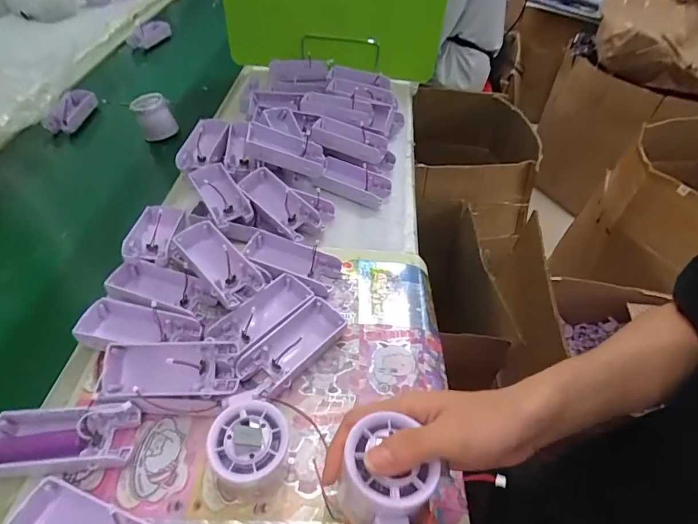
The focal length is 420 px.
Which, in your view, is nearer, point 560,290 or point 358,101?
point 358,101

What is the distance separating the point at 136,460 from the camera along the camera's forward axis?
344 mm

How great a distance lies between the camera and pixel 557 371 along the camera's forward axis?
1.008 feet

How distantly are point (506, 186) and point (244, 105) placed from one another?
22.61 inches

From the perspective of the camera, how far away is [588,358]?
321 mm

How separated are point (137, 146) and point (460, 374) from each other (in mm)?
754

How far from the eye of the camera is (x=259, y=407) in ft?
1.083

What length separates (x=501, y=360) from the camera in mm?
715

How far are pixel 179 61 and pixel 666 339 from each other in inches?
45.40

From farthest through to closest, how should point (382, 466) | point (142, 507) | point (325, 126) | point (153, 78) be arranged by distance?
point (153, 78) > point (325, 126) > point (142, 507) > point (382, 466)

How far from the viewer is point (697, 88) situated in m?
1.161

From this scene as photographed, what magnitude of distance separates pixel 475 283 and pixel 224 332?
63.2 centimetres

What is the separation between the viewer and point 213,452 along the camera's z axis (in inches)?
12.02

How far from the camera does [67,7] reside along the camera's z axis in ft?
3.688

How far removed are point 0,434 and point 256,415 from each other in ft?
0.682

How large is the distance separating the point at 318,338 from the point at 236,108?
19.05 inches

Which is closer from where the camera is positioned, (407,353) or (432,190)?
(407,353)

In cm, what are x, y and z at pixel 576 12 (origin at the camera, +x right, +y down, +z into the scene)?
(74.2, -81.5, 137.3)

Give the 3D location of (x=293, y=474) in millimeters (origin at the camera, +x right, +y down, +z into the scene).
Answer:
(-45, 173, 342)

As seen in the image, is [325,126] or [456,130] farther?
[456,130]

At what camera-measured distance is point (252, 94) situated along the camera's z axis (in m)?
0.694

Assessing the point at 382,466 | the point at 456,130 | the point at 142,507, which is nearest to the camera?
the point at 382,466

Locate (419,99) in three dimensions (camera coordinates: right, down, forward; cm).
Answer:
(16.9, -38.7, 100.1)
